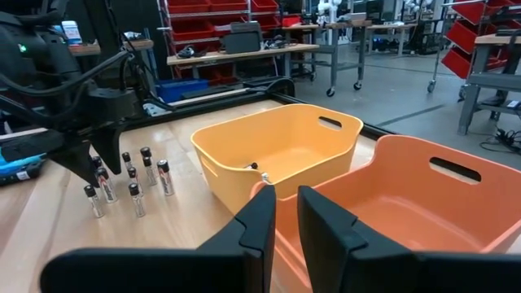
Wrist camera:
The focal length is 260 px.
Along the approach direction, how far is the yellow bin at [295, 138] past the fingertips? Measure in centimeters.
32 cm
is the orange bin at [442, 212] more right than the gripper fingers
yes
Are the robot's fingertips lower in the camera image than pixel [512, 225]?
no
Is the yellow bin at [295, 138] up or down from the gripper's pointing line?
down
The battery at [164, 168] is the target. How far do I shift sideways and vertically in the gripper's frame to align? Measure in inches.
left: 5 in and down: 4 in
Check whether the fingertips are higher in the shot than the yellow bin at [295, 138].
no
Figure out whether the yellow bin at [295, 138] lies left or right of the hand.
right
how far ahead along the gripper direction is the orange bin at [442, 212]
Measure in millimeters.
133 mm
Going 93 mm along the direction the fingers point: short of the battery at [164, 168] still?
yes
